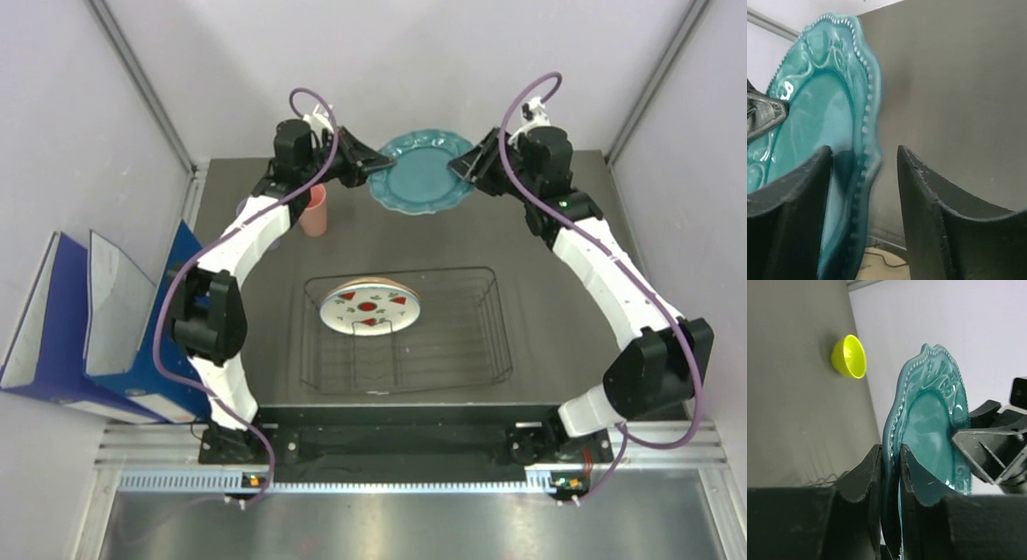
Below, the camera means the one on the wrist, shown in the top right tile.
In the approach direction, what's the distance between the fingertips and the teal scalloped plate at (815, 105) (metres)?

~0.056 metres.

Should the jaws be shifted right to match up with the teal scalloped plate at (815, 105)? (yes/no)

No.

